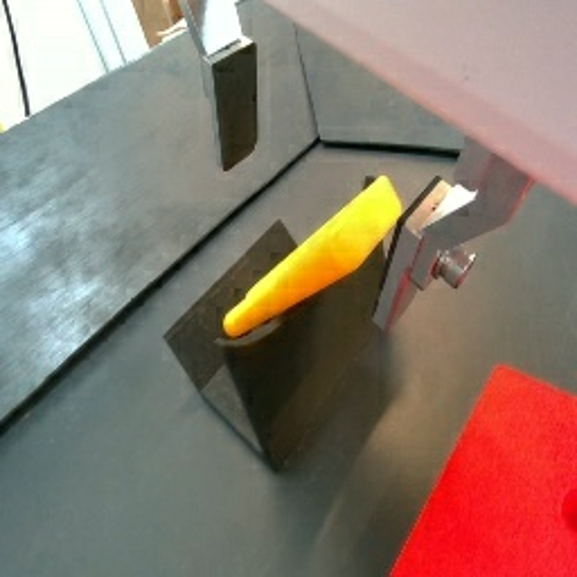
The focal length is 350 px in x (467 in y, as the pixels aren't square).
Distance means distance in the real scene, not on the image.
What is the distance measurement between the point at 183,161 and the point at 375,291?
27.6 centimetres

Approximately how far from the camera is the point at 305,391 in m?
0.201

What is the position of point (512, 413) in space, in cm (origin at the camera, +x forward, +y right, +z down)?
(12.3, 8.1, 3.3)

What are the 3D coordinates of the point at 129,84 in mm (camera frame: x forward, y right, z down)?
(416, -181, -184)

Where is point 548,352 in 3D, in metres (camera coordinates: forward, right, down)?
(0.189, 0.144, 0.025)

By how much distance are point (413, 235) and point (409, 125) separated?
317 millimetres

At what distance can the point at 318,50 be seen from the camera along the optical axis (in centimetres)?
47.8

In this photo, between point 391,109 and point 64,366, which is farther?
point 391,109

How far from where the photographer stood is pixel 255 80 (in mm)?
157

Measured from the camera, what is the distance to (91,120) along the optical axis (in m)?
0.393

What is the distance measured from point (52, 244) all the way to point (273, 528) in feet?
1.005

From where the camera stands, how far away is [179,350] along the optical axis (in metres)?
0.247

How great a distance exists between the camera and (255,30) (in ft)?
1.628

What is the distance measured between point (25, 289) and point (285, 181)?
0.288 m

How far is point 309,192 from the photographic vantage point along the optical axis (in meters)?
0.400

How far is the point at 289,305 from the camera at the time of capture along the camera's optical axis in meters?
0.177

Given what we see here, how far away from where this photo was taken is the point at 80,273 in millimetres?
346

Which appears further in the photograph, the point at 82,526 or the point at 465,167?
the point at 82,526

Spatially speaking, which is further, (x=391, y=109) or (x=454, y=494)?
(x=391, y=109)

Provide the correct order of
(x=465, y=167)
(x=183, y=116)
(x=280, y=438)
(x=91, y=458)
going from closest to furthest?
1. (x=465, y=167)
2. (x=280, y=438)
3. (x=91, y=458)
4. (x=183, y=116)

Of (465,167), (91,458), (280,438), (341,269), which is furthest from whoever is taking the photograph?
(91,458)

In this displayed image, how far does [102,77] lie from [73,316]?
0.220 meters

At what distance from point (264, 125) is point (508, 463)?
41.4cm
